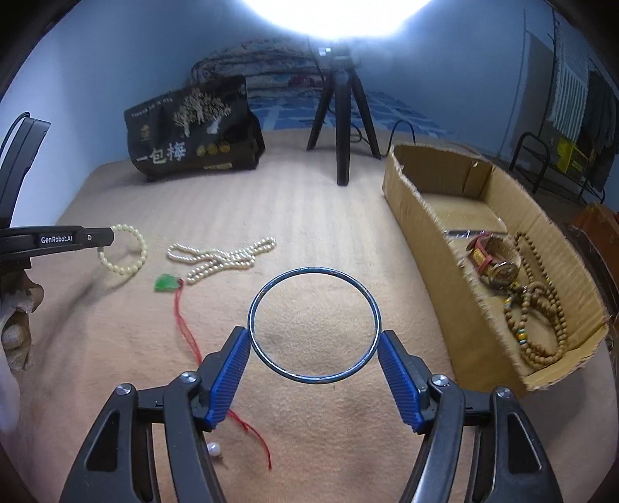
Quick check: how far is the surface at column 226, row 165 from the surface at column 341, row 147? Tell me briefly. Just about 6.7 inches.
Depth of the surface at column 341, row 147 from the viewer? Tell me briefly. Around 11.0 inches.
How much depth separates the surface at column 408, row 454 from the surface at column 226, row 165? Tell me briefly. The surface at column 226, row 165 sits 8.4 inches further back.
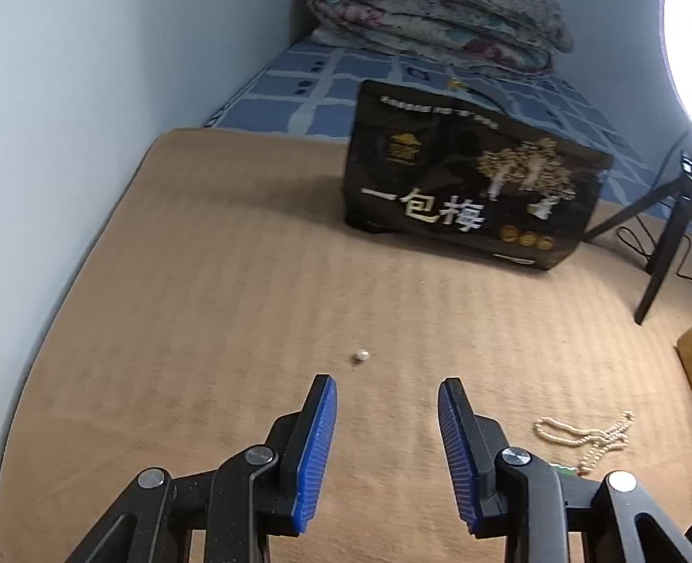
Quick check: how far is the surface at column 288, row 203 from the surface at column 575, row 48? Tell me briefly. Just about 60.5 inches.
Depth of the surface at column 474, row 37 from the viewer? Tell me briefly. Around 31.0 inches.
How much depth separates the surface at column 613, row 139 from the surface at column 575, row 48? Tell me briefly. The surface at column 575, row 48 sits 12.2 inches further back.
